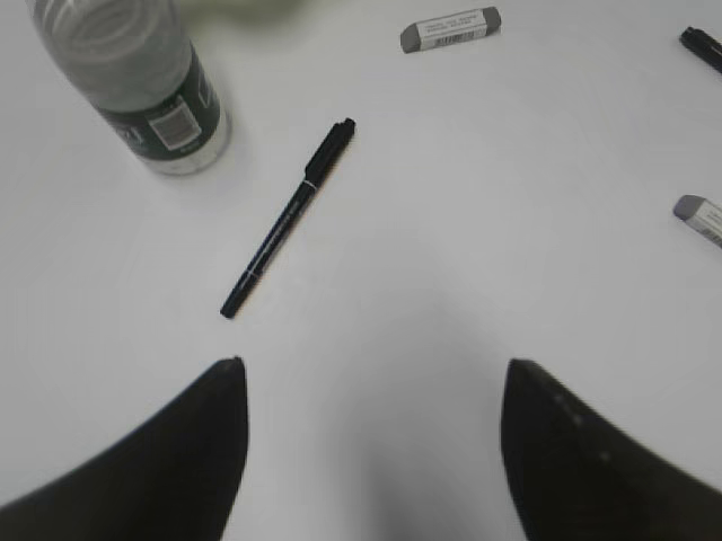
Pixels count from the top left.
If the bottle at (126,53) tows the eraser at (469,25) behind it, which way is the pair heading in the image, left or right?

left

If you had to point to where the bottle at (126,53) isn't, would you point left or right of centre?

right

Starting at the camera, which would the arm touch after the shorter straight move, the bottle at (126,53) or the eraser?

the bottle

